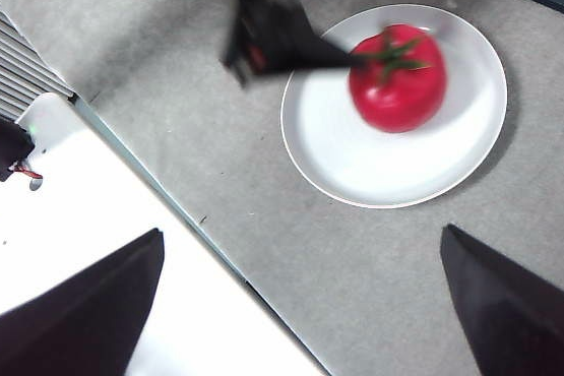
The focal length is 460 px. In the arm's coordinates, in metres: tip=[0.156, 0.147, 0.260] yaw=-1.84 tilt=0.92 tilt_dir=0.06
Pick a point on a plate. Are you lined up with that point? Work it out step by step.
Plate: at (376, 173)
Spot straight below the gripper: (433, 323)
Offset right in the image ≈ -0.030 m
Offset up in the image ≈ 0.113 m
Image right, in the arm's axes = (cos(yaw), sin(yaw)) = (cos(-1.84), sin(-1.84)) = (-0.266, -0.964)
Image up, in the arm's axes = (-sin(yaw), cos(yaw)) = (0.964, -0.266)
Move = offset right * image right + offset up * image up = -0.030 * (-0.266, -0.964) + 0.113 * (0.964, -0.266) = (0.117, -0.001) m
New position = tip + move = (0.156, 0.147) + (0.117, -0.001) = (0.273, 0.146) m
Distance to move = sqrt(0.117^2 + (-0.001)^2) = 0.117 m
Lined up (within 0.02 m)? 0.117 >= 0.02, so no
